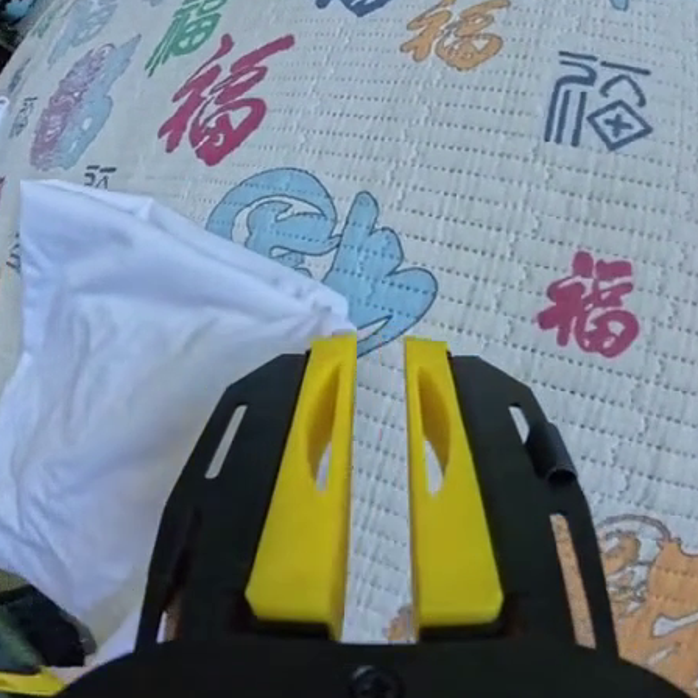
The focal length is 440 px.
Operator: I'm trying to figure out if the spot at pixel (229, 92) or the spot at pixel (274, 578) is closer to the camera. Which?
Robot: That would be the spot at pixel (274, 578).
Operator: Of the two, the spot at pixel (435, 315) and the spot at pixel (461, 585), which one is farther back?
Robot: The spot at pixel (435, 315).
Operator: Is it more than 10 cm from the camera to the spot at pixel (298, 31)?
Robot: yes
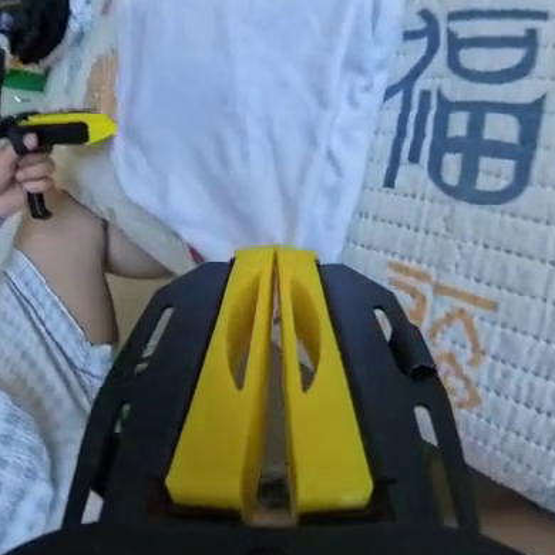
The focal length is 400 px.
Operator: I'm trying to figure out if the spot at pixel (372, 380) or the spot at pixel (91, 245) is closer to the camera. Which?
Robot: That would be the spot at pixel (372, 380).
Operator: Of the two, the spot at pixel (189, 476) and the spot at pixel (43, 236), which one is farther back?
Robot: The spot at pixel (43, 236).
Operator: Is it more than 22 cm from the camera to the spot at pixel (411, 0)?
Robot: no
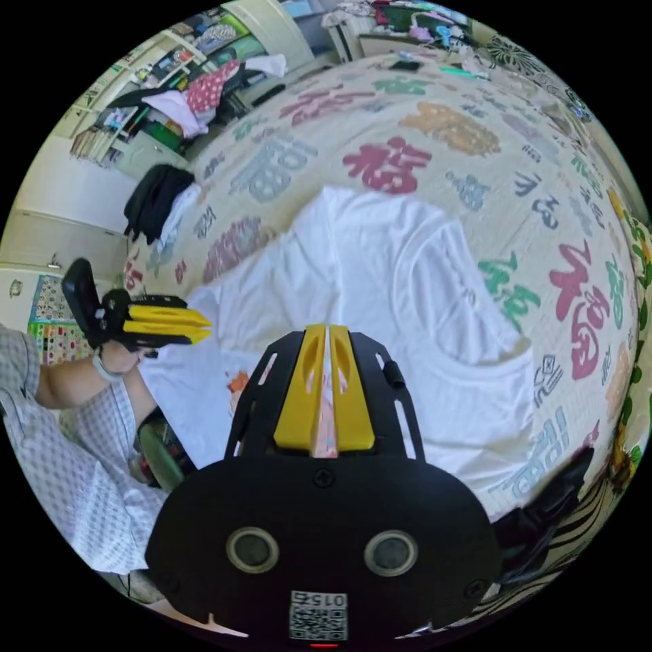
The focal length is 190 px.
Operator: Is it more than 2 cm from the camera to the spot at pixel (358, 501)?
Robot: yes
